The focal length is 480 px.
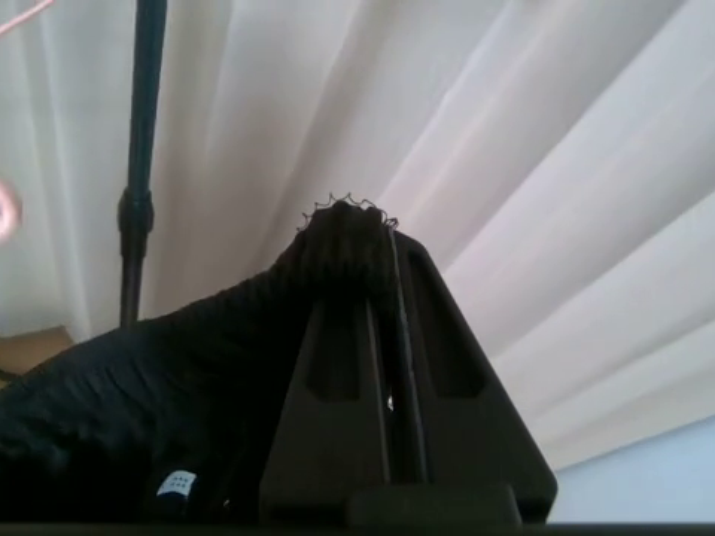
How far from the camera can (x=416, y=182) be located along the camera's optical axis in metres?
0.663

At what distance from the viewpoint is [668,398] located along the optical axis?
0.952 m

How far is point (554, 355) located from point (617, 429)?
319mm

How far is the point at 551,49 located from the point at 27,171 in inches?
28.86

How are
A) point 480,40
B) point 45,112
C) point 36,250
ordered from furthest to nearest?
point 36,250 > point 45,112 > point 480,40

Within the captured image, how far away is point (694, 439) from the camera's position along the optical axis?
2.914 feet

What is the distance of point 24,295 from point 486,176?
94.1 centimetres

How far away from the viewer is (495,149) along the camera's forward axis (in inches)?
23.98

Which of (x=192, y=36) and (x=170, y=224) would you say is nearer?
(x=192, y=36)

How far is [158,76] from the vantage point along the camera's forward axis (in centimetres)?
35.2

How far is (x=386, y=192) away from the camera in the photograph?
0.682 m

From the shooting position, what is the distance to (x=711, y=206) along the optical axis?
618 millimetres

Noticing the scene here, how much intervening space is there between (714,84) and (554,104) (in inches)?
6.08

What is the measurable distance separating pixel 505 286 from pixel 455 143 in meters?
0.295

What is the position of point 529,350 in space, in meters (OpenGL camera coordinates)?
(0.319, -0.155, -0.903)

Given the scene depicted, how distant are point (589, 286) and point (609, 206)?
0.159 m

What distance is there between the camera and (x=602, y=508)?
1016 mm

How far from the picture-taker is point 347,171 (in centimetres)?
67.0

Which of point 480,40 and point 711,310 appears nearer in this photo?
point 480,40

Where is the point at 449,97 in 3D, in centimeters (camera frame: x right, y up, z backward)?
(10.5, 19.5, -55.5)

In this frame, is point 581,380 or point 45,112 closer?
point 45,112

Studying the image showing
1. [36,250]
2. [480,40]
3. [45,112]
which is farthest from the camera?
[36,250]

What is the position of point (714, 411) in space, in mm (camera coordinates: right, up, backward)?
(658, -265, -899)
